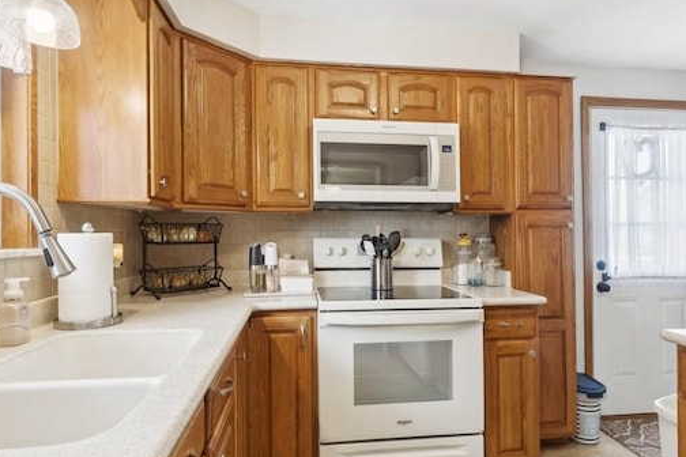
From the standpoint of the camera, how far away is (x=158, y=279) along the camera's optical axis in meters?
2.24

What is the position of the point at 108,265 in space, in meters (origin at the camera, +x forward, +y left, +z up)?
(1.60, 0.83, -0.13)

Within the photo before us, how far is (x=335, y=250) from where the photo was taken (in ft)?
8.49

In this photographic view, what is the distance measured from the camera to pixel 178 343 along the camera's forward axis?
1.44 meters

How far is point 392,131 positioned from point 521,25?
0.96 meters

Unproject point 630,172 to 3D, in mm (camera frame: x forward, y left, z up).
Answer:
(2950, -1992, 390)

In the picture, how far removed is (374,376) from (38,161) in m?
1.58

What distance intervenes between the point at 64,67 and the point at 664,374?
386cm

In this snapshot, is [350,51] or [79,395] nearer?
[79,395]

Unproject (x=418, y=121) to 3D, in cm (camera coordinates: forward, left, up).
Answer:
(241, -42, 59)

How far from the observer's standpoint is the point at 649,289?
116 inches

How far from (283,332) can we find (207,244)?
0.88m

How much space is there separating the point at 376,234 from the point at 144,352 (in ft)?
5.04

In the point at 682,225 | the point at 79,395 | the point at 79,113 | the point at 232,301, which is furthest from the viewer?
the point at 682,225

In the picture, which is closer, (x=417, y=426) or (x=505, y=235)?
(x=417, y=426)

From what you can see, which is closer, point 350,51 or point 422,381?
point 422,381

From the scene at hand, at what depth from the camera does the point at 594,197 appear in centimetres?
291

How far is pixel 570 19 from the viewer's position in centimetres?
235

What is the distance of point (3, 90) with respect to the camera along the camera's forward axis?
1548mm

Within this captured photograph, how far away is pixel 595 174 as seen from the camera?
292 cm

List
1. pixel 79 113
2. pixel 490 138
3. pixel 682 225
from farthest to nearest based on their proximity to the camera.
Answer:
pixel 682 225
pixel 490 138
pixel 79 113

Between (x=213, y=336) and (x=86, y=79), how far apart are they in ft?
3.78

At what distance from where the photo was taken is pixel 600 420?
9.18 ft
